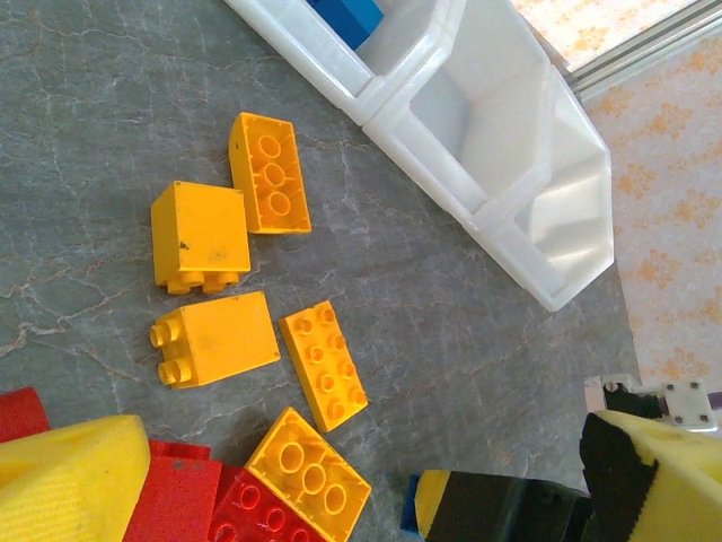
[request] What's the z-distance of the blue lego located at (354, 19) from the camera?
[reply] Maybe 11.6 inches.
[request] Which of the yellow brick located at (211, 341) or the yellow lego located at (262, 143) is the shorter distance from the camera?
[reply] The yellow brick is the nearer one.
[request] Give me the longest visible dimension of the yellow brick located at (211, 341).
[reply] Roughly 1.9 inches at its longest.
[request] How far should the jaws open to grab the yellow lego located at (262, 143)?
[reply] Best guess: 1.4 inches.
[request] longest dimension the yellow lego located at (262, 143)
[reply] Somewhere around 2.5 inches.
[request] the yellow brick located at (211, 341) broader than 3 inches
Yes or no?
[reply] no
